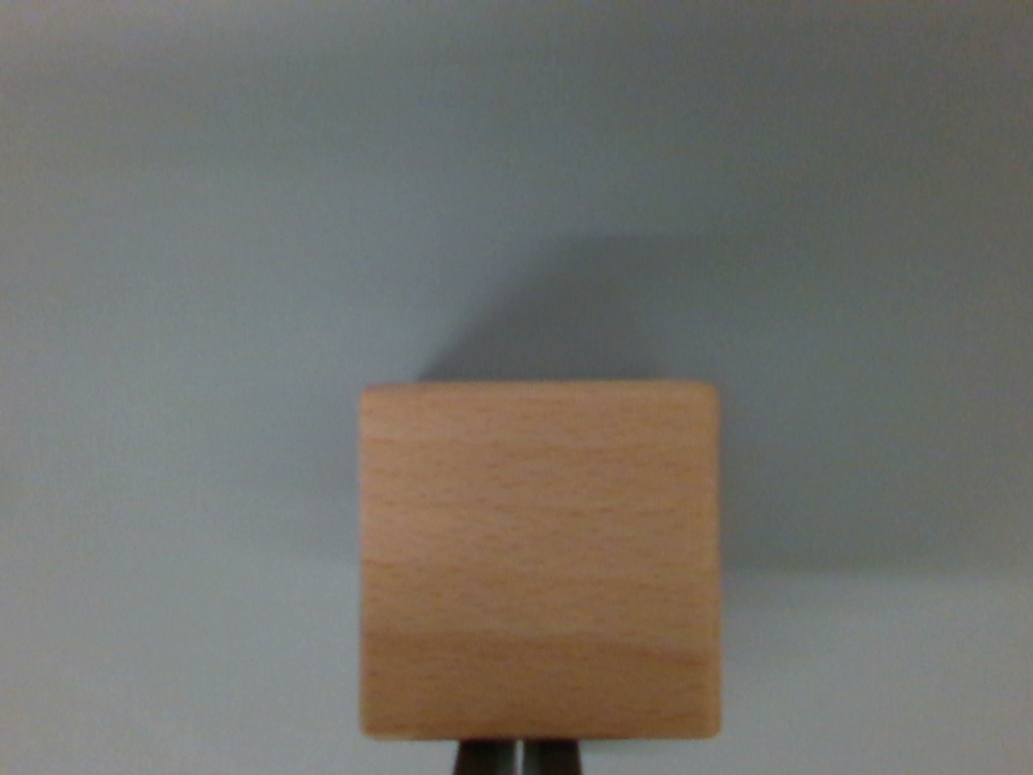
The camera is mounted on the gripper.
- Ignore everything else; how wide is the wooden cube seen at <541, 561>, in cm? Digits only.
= 4.2
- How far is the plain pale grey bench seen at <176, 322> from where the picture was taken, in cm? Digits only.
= 15.7
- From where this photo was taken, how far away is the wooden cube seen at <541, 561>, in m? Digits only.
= 0.115
